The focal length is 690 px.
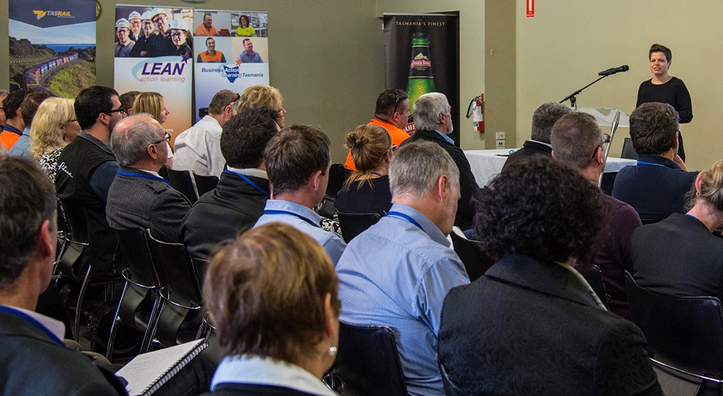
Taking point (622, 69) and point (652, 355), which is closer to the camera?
point (652, 355)

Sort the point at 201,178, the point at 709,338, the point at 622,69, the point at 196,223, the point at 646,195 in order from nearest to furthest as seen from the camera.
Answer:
the point at 709,338 → the point at 196,223 → the point at 646,195 → the point at 201,178 → the point at 622,69

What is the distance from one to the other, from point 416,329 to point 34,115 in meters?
3.78

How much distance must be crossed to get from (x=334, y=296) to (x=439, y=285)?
2.64 feet

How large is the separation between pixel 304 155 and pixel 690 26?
5.55m

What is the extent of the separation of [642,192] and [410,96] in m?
5.12

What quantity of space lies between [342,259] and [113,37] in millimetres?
6818

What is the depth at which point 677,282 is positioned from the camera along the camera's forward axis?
219 centimetres

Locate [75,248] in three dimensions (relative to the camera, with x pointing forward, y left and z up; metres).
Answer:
(3.85, 1.59, -0.28)

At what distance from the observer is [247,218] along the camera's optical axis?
2700mm

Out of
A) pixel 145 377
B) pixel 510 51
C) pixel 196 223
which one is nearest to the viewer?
pixel 145 377

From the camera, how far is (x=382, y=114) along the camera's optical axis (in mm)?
5635

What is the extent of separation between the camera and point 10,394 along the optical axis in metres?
1.11

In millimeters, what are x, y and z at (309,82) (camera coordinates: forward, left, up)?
(8950, 668, 1499)

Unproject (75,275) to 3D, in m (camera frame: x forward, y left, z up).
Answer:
(3.77, 1.56, -0.42)

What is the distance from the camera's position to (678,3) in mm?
6666

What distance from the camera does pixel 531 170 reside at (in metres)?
1.51

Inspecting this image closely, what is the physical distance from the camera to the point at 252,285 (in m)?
0.92

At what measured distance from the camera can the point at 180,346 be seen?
1.58m

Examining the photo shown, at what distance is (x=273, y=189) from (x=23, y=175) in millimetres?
1194

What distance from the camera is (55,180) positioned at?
3.75 metres

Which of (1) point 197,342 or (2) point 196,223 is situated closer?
(1) point 197,342

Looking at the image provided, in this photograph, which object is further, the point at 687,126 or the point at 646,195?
the point at 687,126
